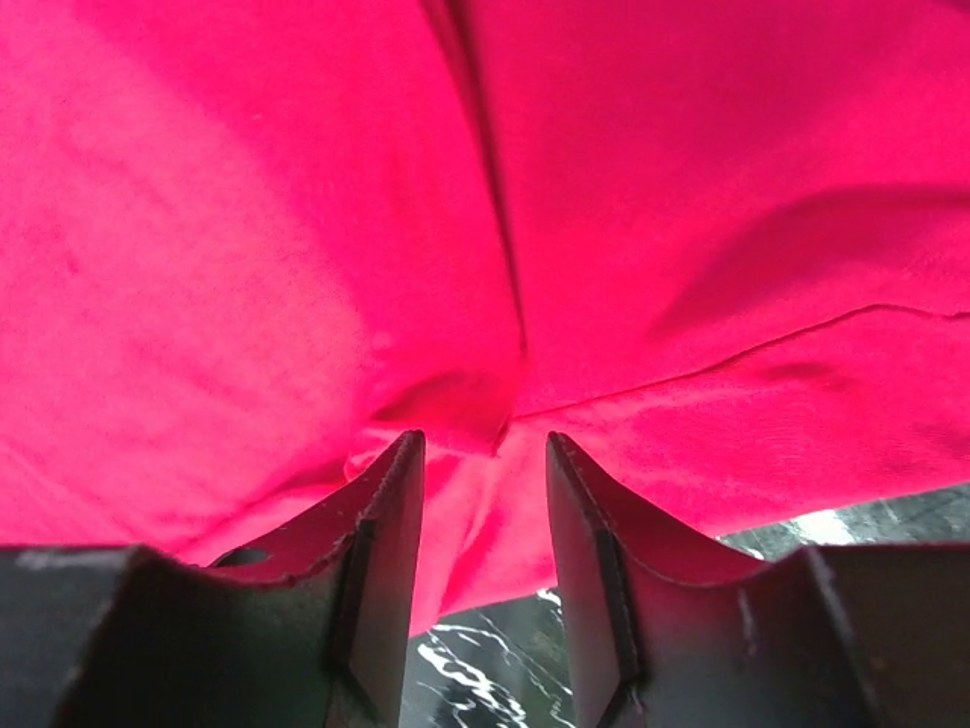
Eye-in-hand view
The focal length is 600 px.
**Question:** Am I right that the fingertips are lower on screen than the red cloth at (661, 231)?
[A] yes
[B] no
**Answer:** [A] yes

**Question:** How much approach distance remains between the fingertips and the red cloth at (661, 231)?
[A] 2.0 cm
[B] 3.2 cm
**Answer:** [B] 3.2 cm

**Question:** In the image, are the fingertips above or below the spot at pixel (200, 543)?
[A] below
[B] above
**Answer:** [B] above

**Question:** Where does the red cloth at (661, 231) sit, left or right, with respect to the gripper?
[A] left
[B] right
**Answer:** [B] right

